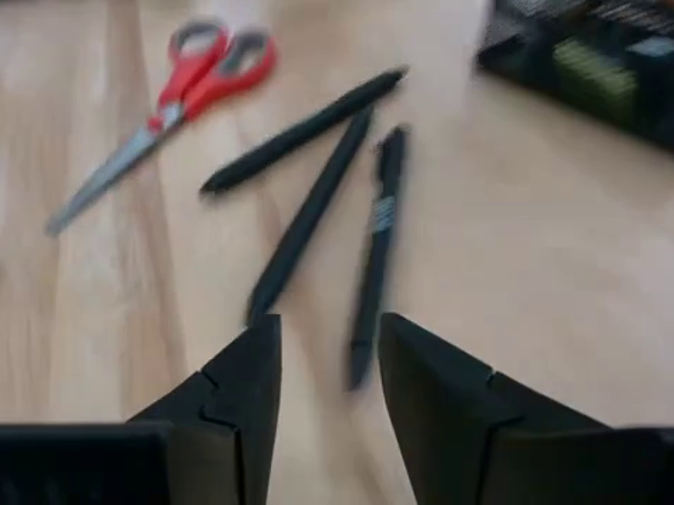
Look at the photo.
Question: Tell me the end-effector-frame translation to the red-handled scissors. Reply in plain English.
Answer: Looks like 4.8 cm to the left, 6.8 cm up and 20.3 cm forward.

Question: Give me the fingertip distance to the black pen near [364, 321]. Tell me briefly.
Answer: About 4.8 cm.

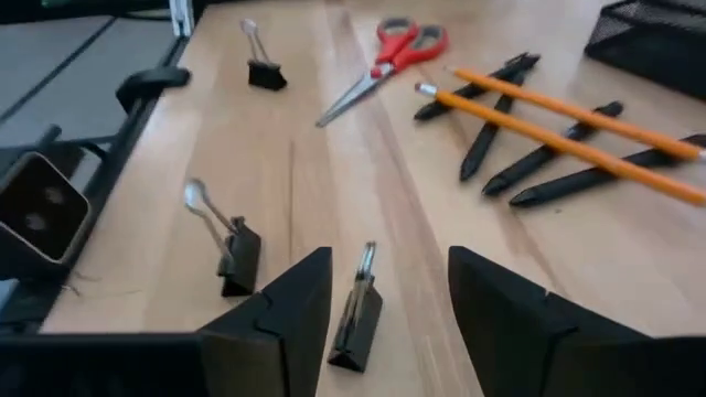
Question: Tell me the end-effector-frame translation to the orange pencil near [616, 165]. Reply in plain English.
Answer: Looks like 12.9 cm to the right, 0.7 cm up and 8.7 cm forward.

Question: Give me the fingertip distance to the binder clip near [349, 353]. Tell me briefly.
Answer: About 4.6 cm.

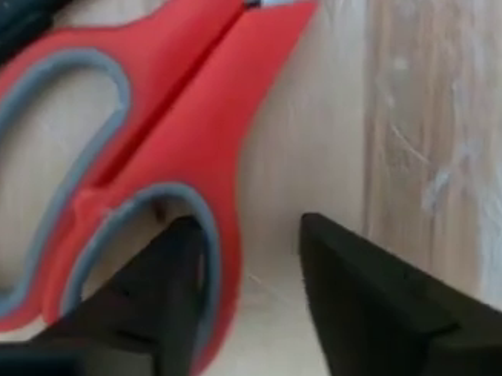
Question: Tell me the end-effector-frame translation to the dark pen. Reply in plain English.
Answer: Looks like 4.9 cm to the left, 4.4 cm up and 0.7 cm forward.

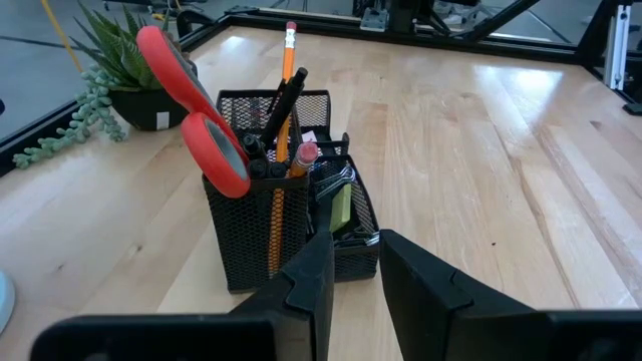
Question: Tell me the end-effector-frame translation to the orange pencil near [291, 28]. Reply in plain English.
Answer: Looks like 3.5 cm to the left, 8.2 cm up and 16.7 cm forward.

